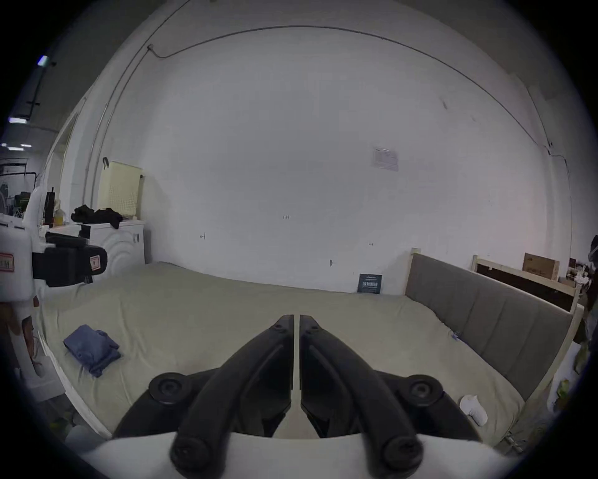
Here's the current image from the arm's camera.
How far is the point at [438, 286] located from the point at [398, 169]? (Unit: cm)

Roughly 86.4 cm.

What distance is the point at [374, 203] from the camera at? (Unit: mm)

Roughly 1153 mm.

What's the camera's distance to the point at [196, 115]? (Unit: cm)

Roughly 115.0 cm.

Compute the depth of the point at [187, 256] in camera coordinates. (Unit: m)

Roughly 1.256 m.

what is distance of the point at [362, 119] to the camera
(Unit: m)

Roughly 1.094 m.

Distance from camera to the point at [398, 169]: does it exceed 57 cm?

Yep.

